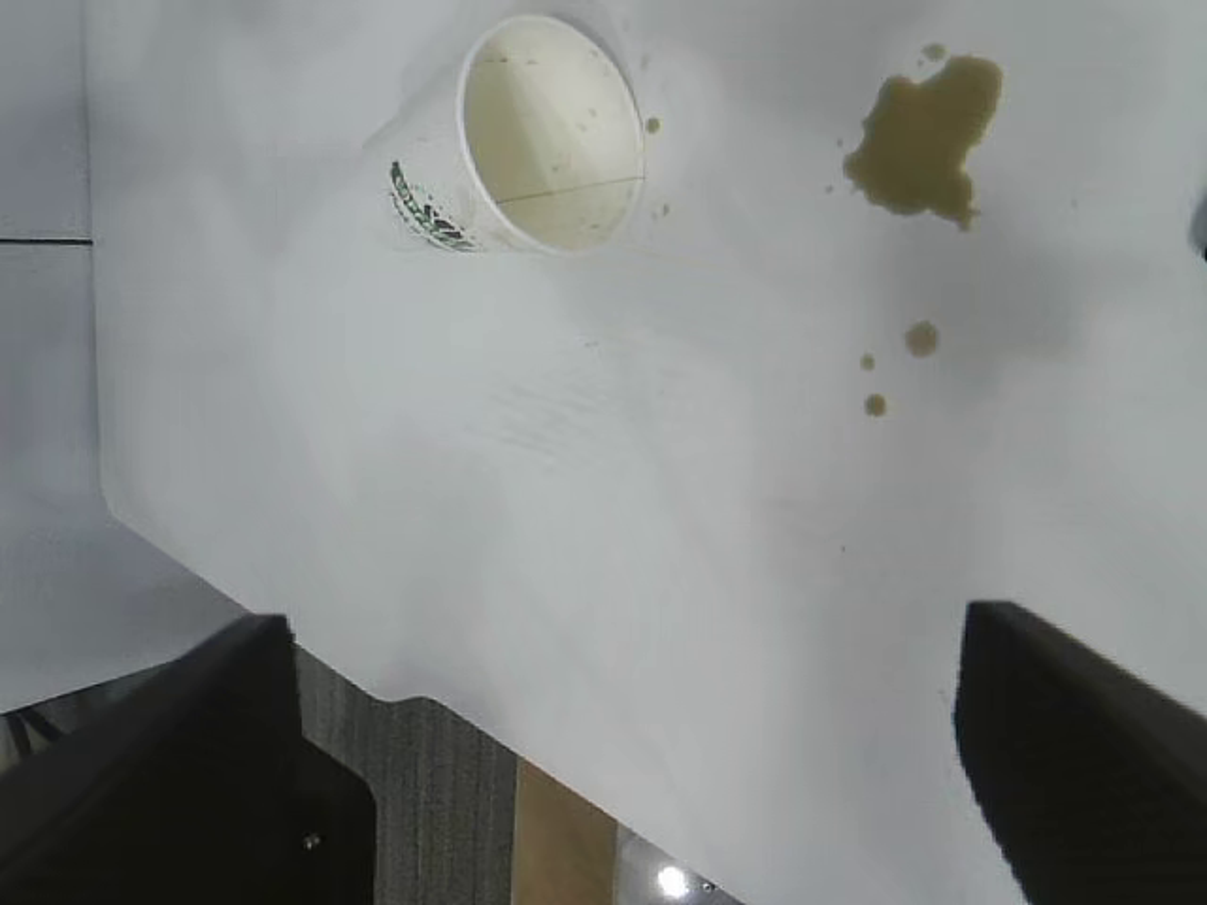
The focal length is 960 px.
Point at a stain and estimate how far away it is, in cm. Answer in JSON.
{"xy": [923, 142], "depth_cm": 30.6}
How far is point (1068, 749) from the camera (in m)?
0.096
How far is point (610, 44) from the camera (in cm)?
38.2
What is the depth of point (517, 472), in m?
0.440
